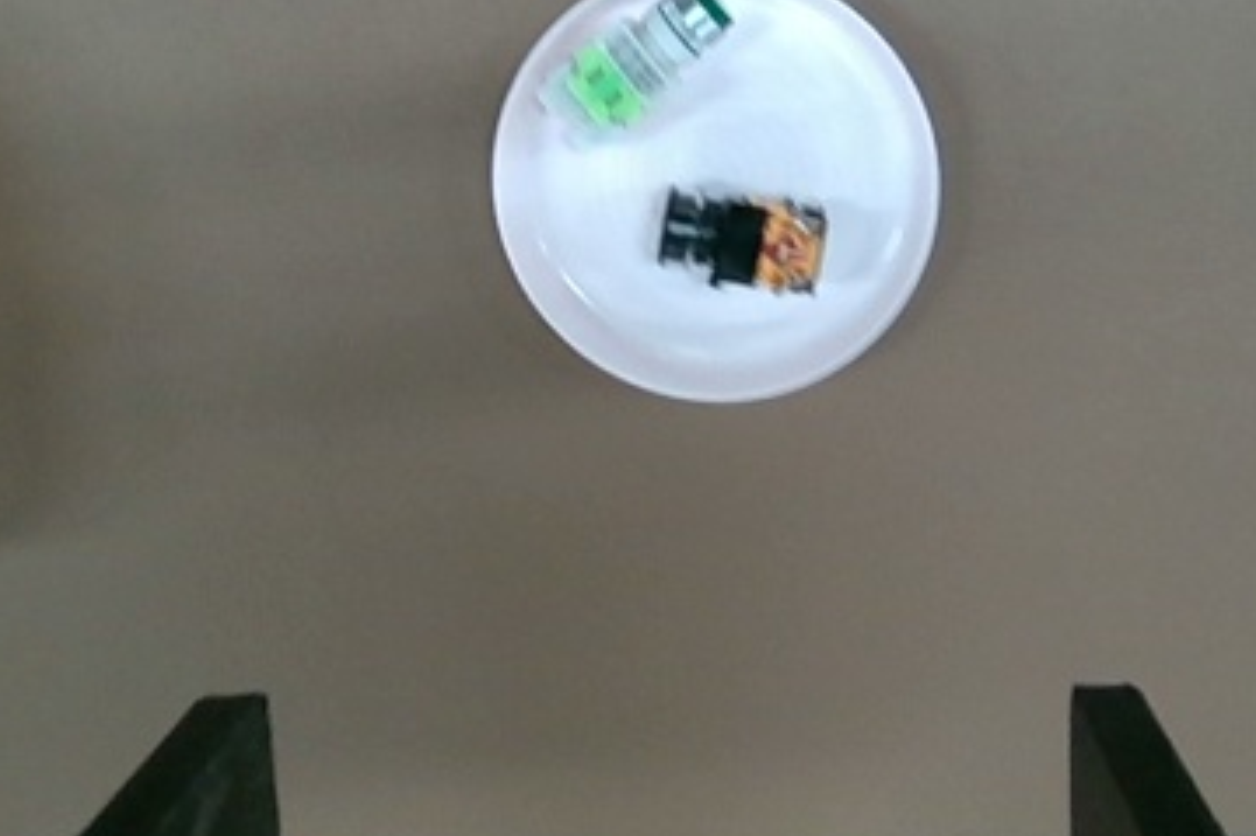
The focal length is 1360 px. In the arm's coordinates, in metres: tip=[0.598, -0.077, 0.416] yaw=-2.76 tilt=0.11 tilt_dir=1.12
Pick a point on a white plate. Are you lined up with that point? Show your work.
White plate: at (802, 110)
Spot straight below the gripper: (808, 174)
Error right in the image ≈ -0.002 m
Error up in the image ≈ 0.027 m
Image right, in the arm's axes = (cos(yaw), sin(yaw)) = (cos(-2.76), sin(-2.76)) = (-0.928, -0.372)
Image up, in the arm's axes = (-sin(yaw), cos(yaw)) = (0.372, -0.928)
Move = error right × image right + error up × image up = -0.002 × (-0.928, -0.372) + 0.027 × (0.372, -0.928) = (0.012, -0.024) m
Goal = tip + move = (0.598, -0.077) + (0.012, -0.024) = (0.610, -0.101) m
Distance to move = √(0.012² + (-0.024)²) = 0.027 m
Lined up (within 0.02 m)? 0.027 ≥ 0.02, so no
